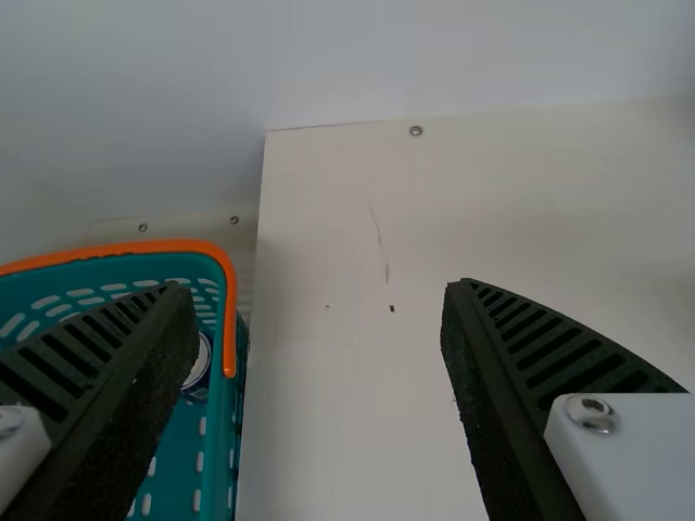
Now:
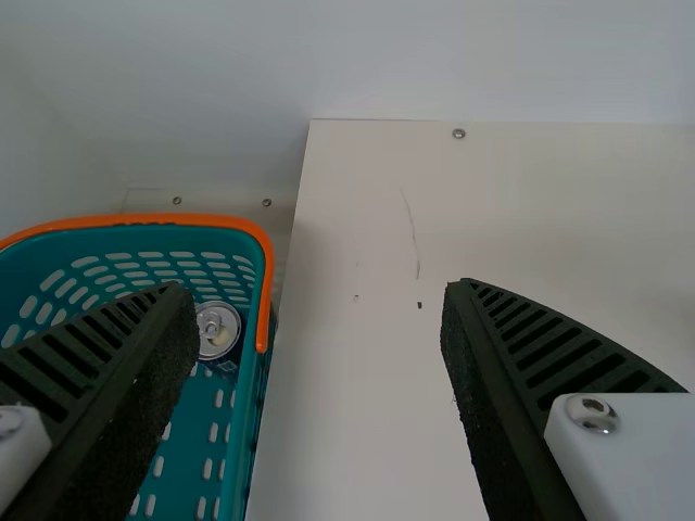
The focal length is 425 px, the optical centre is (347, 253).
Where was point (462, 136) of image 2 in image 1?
[419, 133]
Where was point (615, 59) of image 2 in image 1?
[557, 43]
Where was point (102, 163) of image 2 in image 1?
[60, 197]
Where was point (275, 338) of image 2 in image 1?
[248, 358]
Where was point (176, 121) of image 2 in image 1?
[129, 147]
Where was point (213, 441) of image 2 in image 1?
[200, 470]
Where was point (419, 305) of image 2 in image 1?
[392, 308]
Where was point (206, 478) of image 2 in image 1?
[197, 510]
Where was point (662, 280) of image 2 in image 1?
[628, 256]
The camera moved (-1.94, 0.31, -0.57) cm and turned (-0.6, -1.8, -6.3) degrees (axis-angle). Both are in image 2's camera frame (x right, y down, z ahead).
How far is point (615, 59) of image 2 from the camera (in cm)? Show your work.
Same point in image 1: (557, 43)
Lens distortion: small
Without the rotation = (557, 43) rotated by (0.6, 1.8, 6.3) degrees = (598, 59)
Shift in x = 598 - 615 = -17 px
Pixels from centre = 598 - 347 = 251 px
Depth = (focal length * move right - pixels from centre * move ahead) / shift = (425 * (-1.94) - 251 * (-0.57)) / (-17) = (-824.5 - (-143.07)) / (-17) = -681.43 / (-17) = 40.1 cm
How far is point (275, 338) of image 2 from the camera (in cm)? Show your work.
Same point in image 1: (248, 358)
Lens distortion: small
Without the rotation = (248, 358) rotated by (0.6, 1.8, 6.3) degrees = (252, 342)
Shift in x = 252 - 275 = -23 px
Pixels from centre = 252 - 347 = -95 px
Depth = (focal length * move right - pixels from centre * move ahead) / shift = (425 * (-1.94) - (-95) * (-0.57)) / (-23) = (-824.5 - 54.15) / (-23) = -878.65 / (-23) = 38.2 cm
